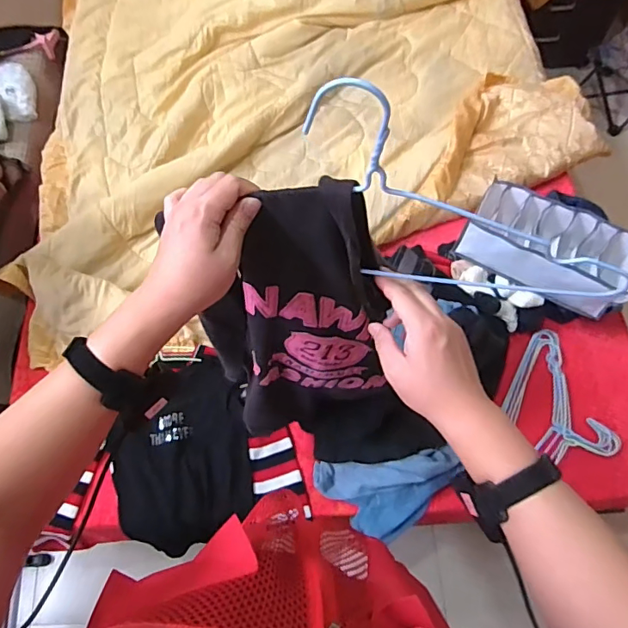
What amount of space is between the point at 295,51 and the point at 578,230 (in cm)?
109.1

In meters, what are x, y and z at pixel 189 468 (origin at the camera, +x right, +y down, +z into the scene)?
(-0.283, 0.351, 1.076)

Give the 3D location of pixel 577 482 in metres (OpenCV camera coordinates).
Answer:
(0.583, 0.377, 1.120)

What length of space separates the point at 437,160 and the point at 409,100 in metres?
0.298

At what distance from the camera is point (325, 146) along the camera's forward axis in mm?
1522

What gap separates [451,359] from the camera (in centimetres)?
46.1

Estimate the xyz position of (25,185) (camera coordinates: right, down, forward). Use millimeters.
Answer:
(-926, -409, 1541)

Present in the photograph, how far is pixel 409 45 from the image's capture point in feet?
5.609

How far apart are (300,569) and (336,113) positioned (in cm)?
143.4

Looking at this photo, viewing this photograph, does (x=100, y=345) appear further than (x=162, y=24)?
No

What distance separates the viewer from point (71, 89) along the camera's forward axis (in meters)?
1.631

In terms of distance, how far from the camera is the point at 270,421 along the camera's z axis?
975mm

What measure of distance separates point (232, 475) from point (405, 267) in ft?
2.013

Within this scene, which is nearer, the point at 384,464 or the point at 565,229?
the point at 384,464

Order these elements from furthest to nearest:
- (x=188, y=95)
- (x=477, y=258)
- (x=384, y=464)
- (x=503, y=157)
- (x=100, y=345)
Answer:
(x=188, y=95)
(x=503, y=157)
(x=477, y=258)
(x=384, y=464)
(x=100, y=345)

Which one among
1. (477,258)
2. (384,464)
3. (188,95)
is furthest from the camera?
(188,95)

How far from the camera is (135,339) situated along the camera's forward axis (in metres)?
0.408

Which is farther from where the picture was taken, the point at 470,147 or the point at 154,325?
the point at 470,147

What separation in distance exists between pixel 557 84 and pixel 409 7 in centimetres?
55.9

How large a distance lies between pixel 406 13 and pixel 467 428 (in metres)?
1.729

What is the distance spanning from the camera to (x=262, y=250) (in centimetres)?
50.7

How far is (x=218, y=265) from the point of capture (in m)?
0.421

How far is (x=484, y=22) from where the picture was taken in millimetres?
1736
